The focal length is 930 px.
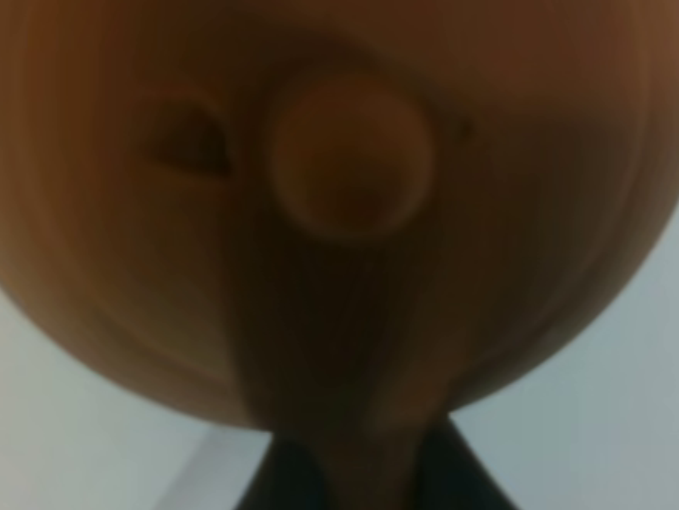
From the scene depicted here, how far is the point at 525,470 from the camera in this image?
410mm

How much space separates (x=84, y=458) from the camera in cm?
42.0

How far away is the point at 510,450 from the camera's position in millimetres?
404

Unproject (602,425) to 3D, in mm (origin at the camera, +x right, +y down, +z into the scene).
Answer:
(109, 70, 391)

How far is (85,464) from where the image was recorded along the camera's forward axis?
42.9cm

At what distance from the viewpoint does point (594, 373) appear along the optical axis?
37.7cm

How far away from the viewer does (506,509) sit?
9.2 centimetres

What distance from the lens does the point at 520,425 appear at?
0.40 m

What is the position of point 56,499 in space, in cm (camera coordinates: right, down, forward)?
(-13.1, 11.3, 43.3)

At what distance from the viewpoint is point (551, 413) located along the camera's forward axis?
38.9 centimetres

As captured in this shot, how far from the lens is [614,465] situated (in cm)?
40.1

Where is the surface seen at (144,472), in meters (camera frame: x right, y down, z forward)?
(-0.105, 0.117, 0.506)
